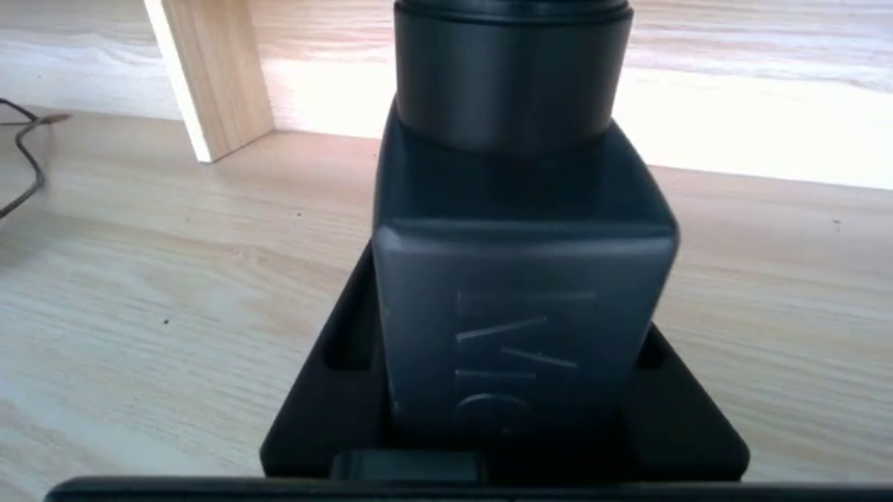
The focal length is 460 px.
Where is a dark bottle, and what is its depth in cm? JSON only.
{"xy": [525, 239], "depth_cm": 5.3}
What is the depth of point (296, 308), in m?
0.257
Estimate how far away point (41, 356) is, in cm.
23.2
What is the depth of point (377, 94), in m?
0.442
